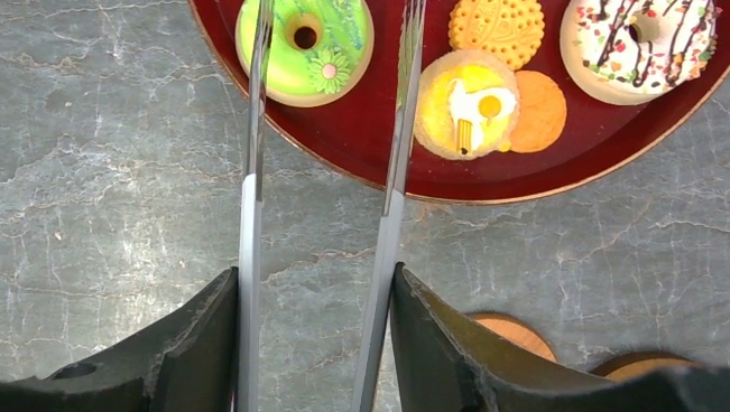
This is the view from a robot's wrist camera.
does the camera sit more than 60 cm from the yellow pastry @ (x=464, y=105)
no
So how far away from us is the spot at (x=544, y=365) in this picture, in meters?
approx. 0.08 m
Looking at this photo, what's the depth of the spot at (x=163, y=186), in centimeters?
approx. 26 cm
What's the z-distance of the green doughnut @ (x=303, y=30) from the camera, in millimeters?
approx. 243 mm
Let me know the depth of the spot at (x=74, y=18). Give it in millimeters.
approx. 255 mm
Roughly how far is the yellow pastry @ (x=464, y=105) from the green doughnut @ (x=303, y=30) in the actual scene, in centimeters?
approx. 9 cm
